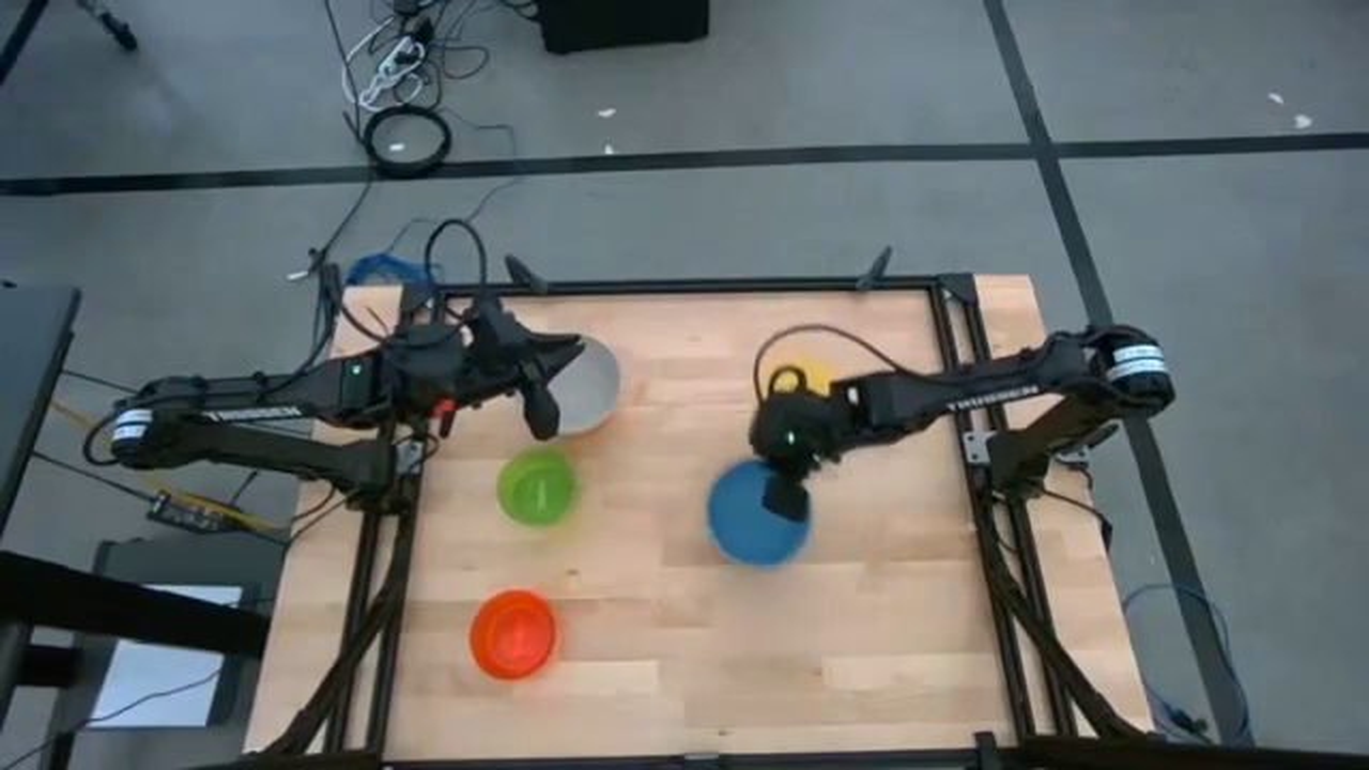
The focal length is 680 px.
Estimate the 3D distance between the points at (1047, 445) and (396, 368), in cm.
75.1
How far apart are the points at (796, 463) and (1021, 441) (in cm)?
29.5
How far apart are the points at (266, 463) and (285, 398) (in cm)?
17.5
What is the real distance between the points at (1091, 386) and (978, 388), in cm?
10.3
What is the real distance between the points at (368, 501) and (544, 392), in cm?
35.9
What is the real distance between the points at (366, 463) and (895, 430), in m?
0.668
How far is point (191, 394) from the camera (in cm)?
68.8
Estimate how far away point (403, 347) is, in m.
0.653
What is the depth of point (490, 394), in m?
0.756
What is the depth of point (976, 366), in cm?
71.4
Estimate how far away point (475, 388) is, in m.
0.738
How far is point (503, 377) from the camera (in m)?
0.740
